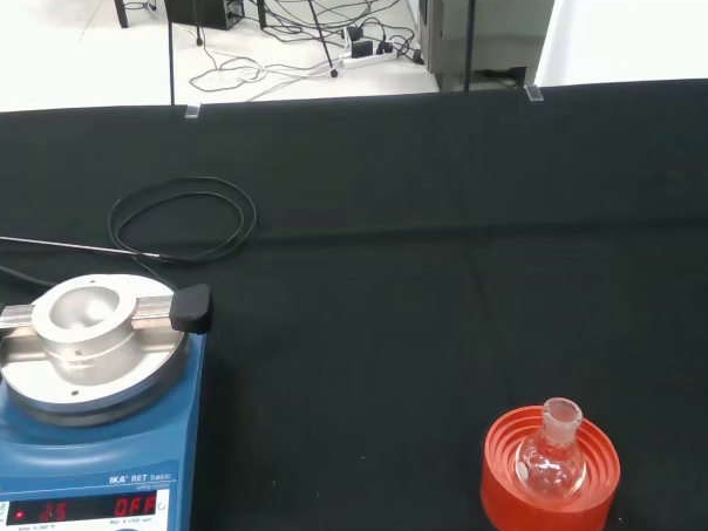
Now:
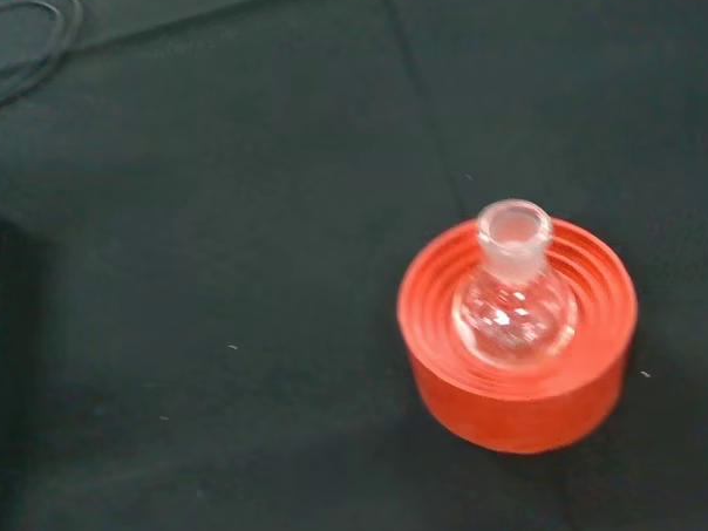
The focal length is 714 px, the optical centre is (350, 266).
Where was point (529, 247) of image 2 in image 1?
[569, 425]
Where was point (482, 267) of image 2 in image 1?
[540, 432]
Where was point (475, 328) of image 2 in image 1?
[529, 468]
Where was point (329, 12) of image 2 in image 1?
[429, 251]
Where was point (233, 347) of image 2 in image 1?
[361, 457]
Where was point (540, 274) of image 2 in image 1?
[572, 443]
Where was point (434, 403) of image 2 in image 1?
[494, 512]
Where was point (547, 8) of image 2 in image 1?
[573, 281]
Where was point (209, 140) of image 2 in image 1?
[345, 319]
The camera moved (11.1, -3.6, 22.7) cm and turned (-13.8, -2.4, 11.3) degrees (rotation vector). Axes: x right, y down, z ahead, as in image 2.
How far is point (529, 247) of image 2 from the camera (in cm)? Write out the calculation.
In image 1: (569, 425)
Lens distortion: small
Without the rotation = (569, 425) rotated by (13.8, 2.4, -11.3) degrees = (608, 204)
Disparity in x = 608 - 529 = 79 px
Pixels from centre = 608 - 350 = 258 px
Depth = (focal length × move right - pixels from centre × move ahead) / disparity = (714 × 11.1 - 258 × 22.7) / 79 = (7925.4 - 5856.6) / 79 = 2068.8 / 79 = 26.2 cm
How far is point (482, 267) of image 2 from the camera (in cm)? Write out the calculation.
In image 1: (540, 432)
Lens distortion: small
Without the rotation = (540, 432) rotated by (13.8, 2.4, -11.3) degrees = (580, 216)
Disparity in x = 580 - 482 = 98 px
Pixels from centre = 580 - 350 = 230 px
Depth = (focal length × move right - pixels from centre × move ahead) / disparity = (714 × 11.1 - 230 × 22.7) / 98 = (7925.4 - 5221) / 98 = 2704.4 / 98 = 27.6 cm
